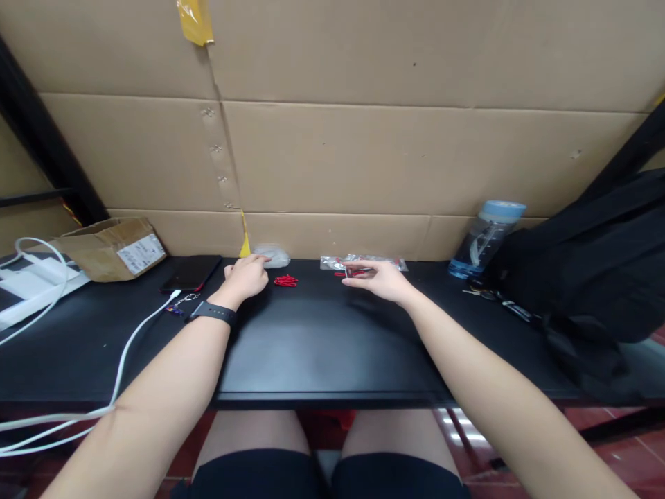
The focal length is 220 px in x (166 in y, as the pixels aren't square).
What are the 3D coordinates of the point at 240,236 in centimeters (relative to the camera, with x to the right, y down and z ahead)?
(-24.3, -4.3, 55.8)

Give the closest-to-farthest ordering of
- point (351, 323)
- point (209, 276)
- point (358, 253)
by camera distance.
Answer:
1. point (351, 323)
2. point (209, 276)
3. point (358, 253)

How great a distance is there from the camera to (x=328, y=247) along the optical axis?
0.595 metres

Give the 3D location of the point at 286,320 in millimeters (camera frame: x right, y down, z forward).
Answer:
(-86, 170, 396)

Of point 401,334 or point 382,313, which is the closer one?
point 401,334

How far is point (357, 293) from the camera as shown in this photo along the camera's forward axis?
0.480 m

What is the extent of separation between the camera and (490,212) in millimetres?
470

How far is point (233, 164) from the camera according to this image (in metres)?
0.439

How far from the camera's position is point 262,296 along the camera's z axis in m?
0.448

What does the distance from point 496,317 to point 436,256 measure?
9.18 inches

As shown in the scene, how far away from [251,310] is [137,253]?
1.064ft

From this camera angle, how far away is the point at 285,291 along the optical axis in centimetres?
47.0

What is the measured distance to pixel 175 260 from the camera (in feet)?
1.970

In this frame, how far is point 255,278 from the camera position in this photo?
0.391 metres

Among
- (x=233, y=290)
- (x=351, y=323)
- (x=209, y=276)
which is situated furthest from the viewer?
(x=209, y=276)

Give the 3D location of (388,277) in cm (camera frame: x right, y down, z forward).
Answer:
(9.6, 6.5, 38.4)

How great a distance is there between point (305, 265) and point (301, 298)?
150 millimetres

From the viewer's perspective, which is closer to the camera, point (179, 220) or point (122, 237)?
point (122, 237)

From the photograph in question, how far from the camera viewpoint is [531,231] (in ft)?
1.798

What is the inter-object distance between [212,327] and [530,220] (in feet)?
2.469

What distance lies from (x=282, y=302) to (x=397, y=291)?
22.8 cm

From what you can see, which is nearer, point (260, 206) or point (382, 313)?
point (382, 313)

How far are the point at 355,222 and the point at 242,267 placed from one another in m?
0.303
